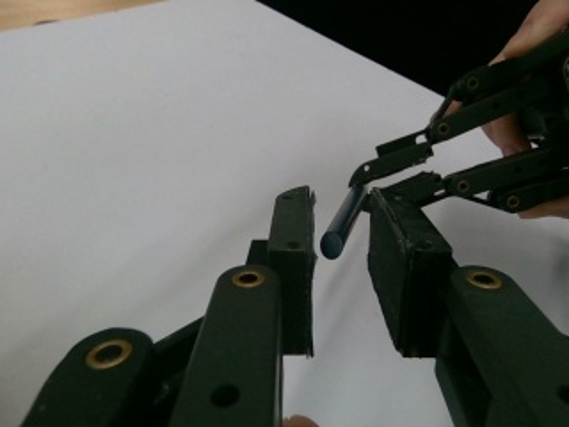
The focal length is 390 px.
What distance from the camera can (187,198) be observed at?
24.7 cm

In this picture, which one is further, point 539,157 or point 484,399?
point 539,157

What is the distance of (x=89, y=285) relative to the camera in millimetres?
192

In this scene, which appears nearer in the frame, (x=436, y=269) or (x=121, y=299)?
(x=436, y=269)

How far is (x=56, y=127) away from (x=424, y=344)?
0.269 metres

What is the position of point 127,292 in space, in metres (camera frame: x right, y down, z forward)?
(-0.078, 0.039, 0.194)

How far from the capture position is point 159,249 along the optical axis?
216 millimetres

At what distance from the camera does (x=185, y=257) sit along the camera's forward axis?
217mm

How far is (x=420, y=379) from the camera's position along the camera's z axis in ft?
0.664

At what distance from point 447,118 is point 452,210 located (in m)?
0.165

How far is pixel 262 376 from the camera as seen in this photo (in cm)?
5.1

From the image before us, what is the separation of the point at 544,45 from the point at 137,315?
8.40 inches

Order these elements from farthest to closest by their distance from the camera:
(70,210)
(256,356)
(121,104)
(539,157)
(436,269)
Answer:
(121,104) → (70,210) → (539,157) → (436,269) → (256,356)

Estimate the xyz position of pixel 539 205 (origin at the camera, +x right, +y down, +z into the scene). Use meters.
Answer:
(0.116, -0.004, 0.170)

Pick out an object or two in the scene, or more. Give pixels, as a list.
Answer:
- dark blue pen (340, 223)

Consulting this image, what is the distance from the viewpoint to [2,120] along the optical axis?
252 mm

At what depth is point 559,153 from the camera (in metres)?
0.158
